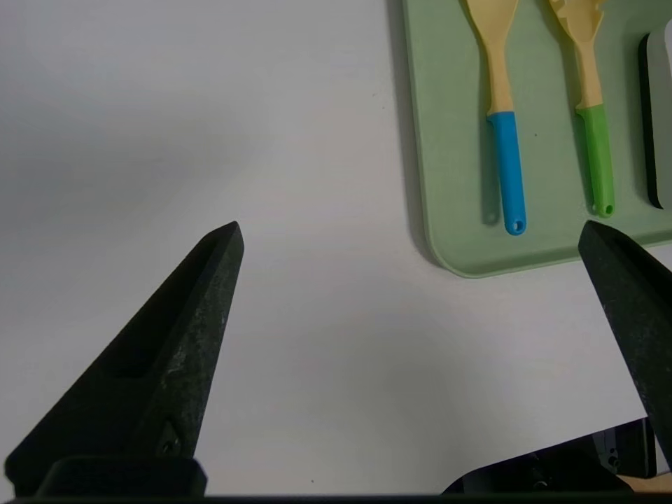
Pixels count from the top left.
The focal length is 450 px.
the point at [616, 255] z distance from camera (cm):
10
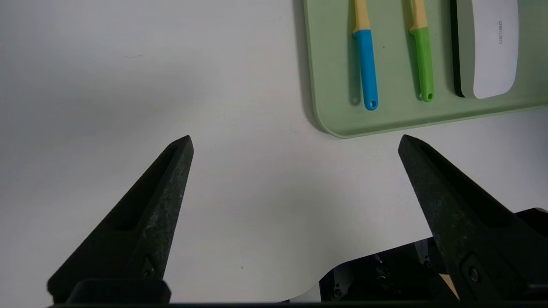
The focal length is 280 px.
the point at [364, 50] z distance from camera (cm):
26
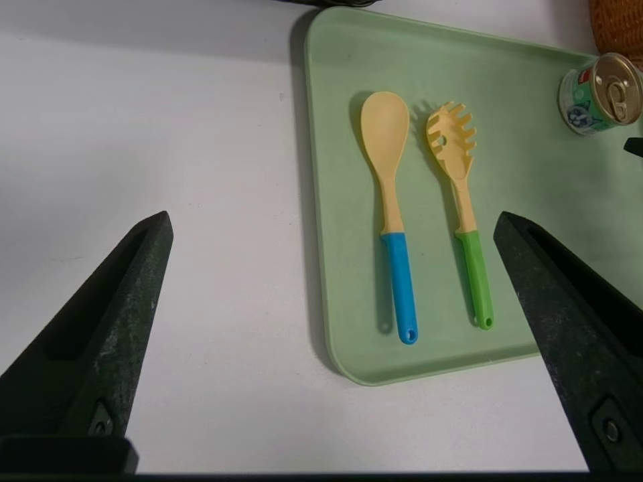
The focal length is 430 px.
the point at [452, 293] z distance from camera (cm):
34
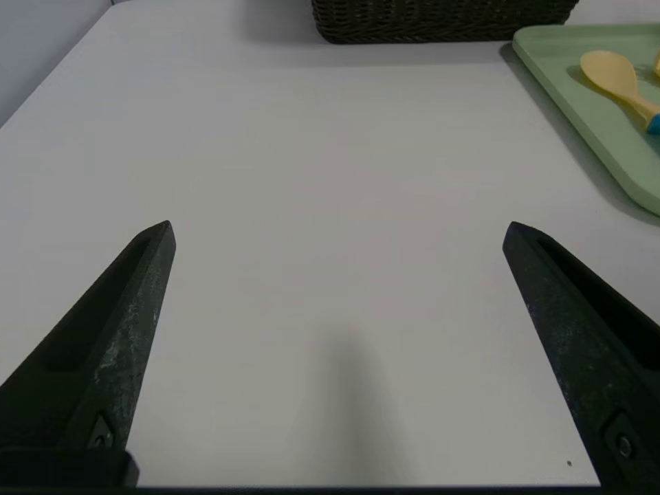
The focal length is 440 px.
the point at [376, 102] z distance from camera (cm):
34
